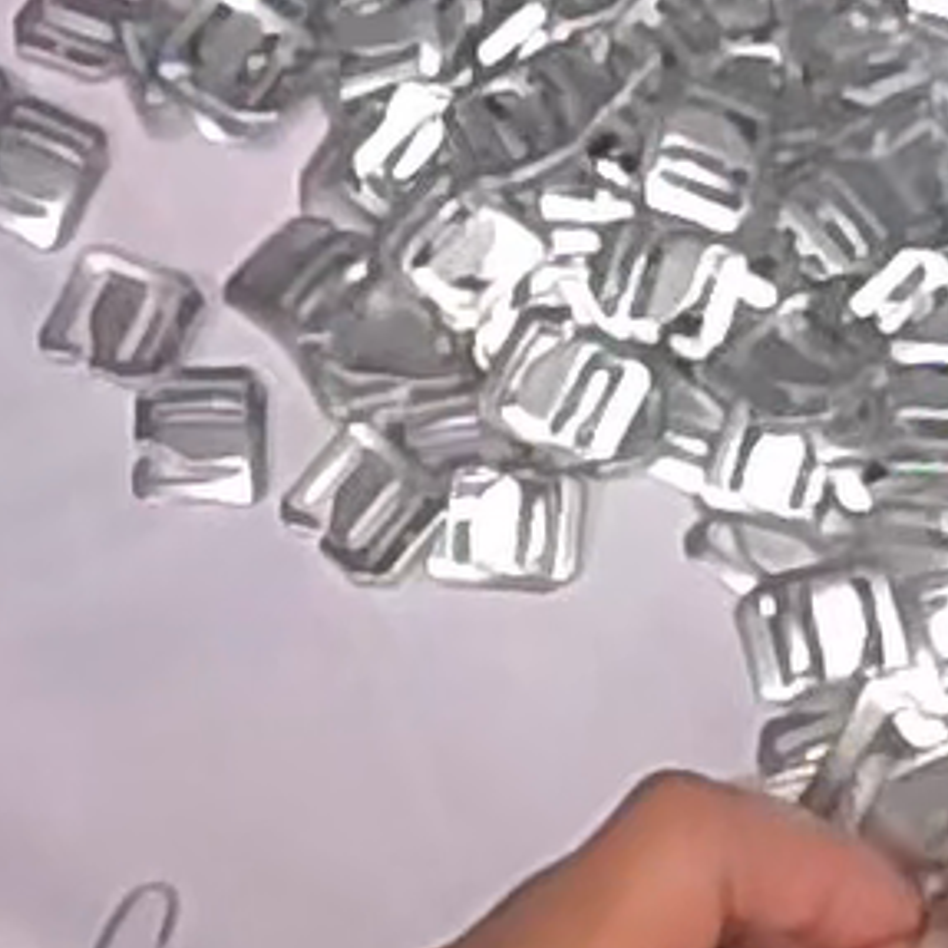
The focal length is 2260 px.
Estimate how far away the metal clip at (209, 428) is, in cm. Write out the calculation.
Opposite edges: (200, 366), (200, 505)
Physical size ~ 3.3 cm
Apparent size = 505 - 366 = 139 px
Depth = focal length * physical size / apparent size = 2260 * 3.3 / 139 = 53.7 cm
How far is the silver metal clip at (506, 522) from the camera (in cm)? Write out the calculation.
Opposite edges: (438, 531), (585, 531)
Physical size ~ 3.4 cm
Apparent size = 585 - 438 = 147 px
Depth = focal length * physical size / apparent size = 2260 * 3.4 / 147 = 52.3 cm
